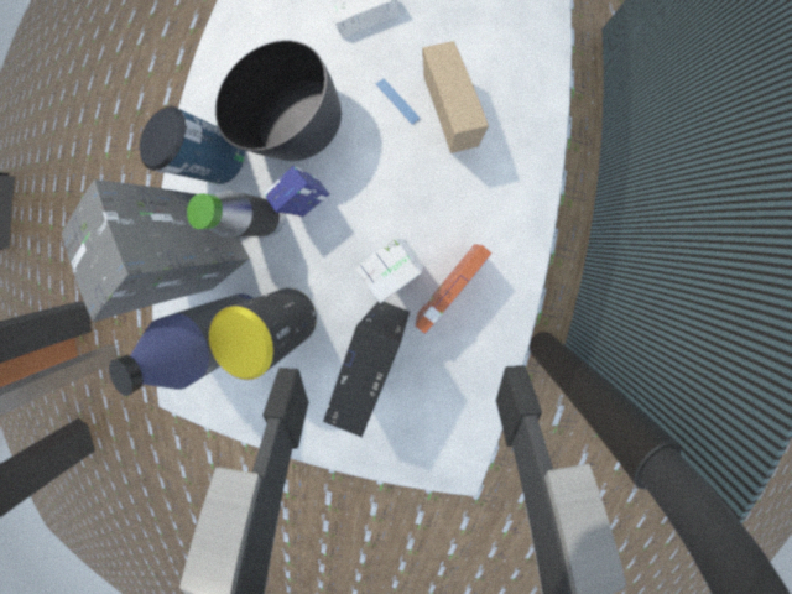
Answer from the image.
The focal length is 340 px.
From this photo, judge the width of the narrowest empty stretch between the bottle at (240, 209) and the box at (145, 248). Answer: 2.5 cm
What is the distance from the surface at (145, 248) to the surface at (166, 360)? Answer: 9.2 cm
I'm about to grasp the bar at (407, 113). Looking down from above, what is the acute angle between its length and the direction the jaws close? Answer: 54 deg
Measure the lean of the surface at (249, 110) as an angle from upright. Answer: 7 deg
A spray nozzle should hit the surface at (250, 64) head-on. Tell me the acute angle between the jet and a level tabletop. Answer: 3 deg
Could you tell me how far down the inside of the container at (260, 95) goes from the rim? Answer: 8.2 cm
